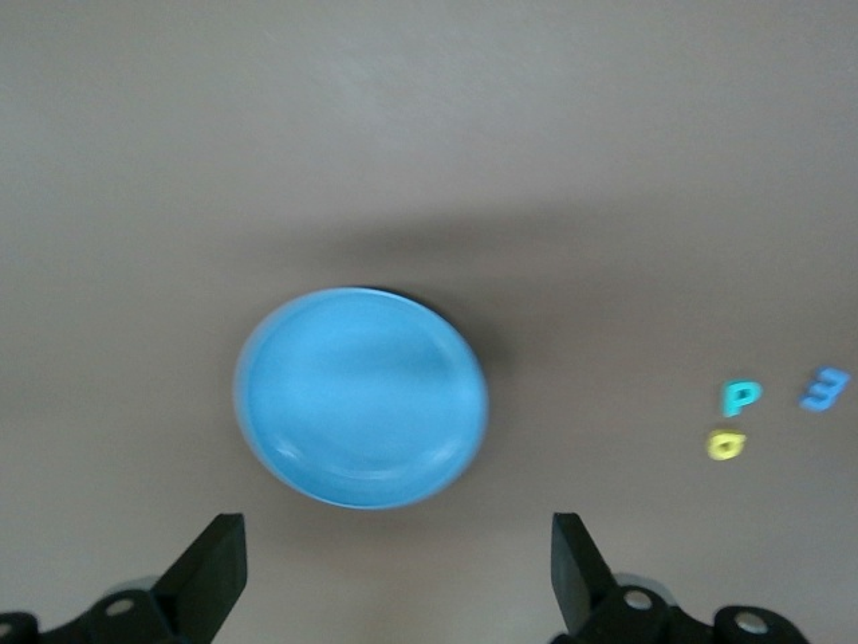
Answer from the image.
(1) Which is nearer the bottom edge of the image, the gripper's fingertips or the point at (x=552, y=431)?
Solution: the gripper's fingertips
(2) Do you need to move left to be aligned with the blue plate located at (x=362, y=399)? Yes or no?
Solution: yes
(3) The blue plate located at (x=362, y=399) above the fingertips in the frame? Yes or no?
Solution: yes
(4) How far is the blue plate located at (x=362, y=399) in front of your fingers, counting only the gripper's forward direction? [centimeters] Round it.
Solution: 27 cm
